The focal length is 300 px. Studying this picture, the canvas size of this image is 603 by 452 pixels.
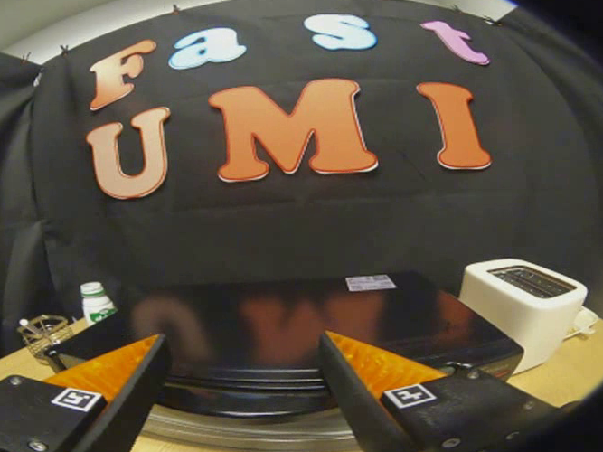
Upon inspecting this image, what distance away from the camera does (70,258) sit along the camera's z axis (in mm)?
781

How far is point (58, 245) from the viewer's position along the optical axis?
77.3 cm

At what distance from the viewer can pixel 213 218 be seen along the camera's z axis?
0.742 m

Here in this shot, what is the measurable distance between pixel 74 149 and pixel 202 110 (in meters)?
0.471

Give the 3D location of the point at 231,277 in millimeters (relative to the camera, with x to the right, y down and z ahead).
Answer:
(-183, 157, 764)

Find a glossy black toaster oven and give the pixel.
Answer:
[281, 320]

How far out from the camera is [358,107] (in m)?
0.690

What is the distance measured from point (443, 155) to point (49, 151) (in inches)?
48.62

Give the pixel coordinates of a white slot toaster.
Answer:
(522, 297)

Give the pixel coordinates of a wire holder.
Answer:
(45,333)

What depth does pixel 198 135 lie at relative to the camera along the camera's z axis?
2.361 feet

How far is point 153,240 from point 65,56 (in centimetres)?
92.8

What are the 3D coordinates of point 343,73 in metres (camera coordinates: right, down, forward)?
(0.131, -0.456, 0.681)

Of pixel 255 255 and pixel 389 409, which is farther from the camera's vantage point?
pixel 255 255

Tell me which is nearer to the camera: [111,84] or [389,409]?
[389,409]

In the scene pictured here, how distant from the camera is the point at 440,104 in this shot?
0.678m

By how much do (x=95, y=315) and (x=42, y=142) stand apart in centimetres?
83.5

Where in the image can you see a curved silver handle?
(246, 433)

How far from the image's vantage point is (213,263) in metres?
0.761

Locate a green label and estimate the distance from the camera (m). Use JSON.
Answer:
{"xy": [98, 302], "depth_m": 0.410}

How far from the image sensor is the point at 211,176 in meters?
0.732
